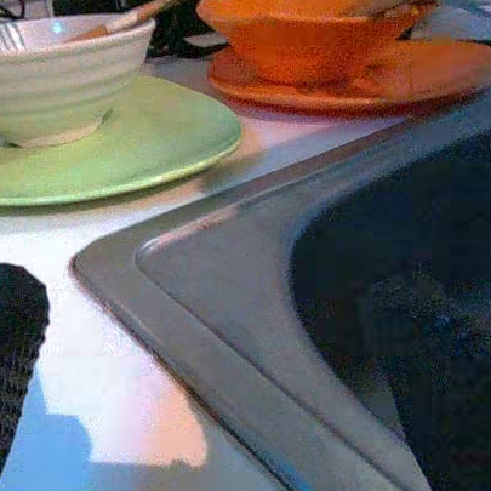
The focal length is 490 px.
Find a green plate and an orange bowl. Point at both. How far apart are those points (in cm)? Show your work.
Green plate: pixel (164, 131), depth ≈ 32.1 cm
Orange bowl: pixel (318, 50), depth ≈ 35.2 cm
Gap across the image ≈ 13.0 cm
Depth gap = 35.2 - 32.1 = 3.1 cm
Total distance = √(gap across the image² + depth gap²) = √(13.0² + 3.1²) = 13.4 cm
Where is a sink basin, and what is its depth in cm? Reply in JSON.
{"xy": [240, 284], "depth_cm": 18.9}
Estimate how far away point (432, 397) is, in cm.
7.8
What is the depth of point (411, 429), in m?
0.085
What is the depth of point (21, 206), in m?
0.258
